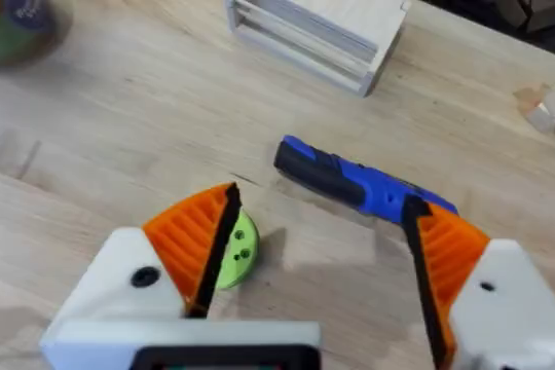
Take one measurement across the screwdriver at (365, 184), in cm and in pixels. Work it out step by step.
Actual size ≈ 4.7 cm
Opposite edges: (355, 209), (373, 167)
Size in pixels = √((373 − 355)² + (209 − 167)²) = 46 px
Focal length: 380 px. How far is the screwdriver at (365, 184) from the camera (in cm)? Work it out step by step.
Depth = focal length × actual size / size in pixels = 380 × 4.7 / 46 = 38.8 cm
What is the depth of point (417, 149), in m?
0.440
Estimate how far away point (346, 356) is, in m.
0.372
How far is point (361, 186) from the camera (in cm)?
37.0
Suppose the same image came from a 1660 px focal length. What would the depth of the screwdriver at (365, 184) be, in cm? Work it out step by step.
Depth = focal length × actual size / size in pixels = 1660 × 4.7 / 46 = 169.6 cm
